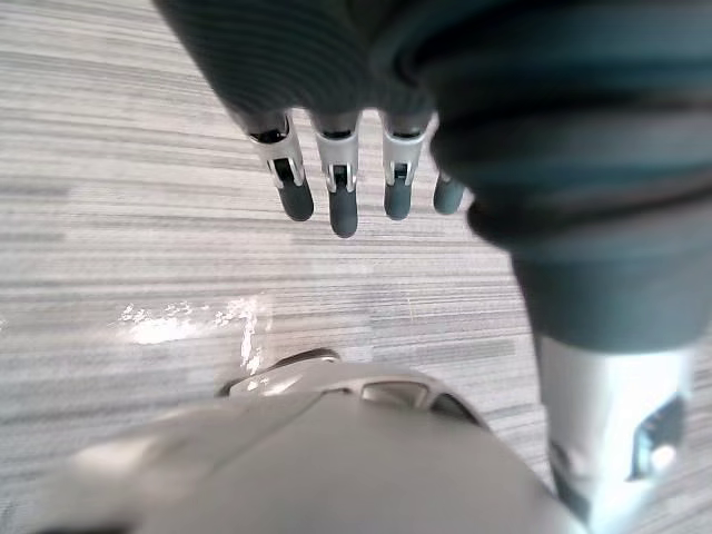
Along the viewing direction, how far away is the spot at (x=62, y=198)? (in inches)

18.0 in

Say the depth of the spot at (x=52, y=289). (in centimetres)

43.8 cm

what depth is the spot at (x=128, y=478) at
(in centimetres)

17.9 cm

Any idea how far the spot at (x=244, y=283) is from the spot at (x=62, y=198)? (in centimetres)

26.1 cm

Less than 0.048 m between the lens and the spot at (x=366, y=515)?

nope

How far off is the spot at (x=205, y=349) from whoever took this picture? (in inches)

19.0 in

